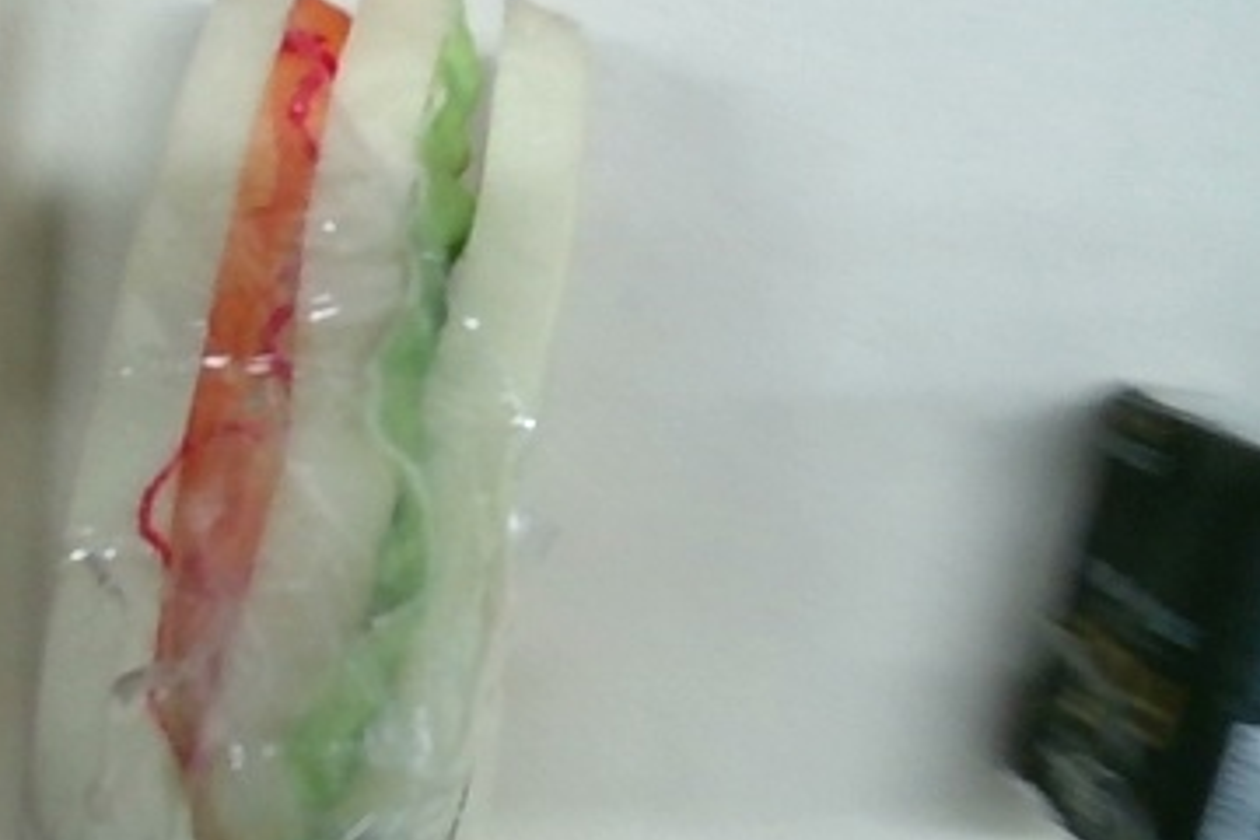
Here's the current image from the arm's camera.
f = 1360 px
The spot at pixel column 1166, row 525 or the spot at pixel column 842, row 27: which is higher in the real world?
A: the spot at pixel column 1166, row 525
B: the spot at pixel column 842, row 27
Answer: A
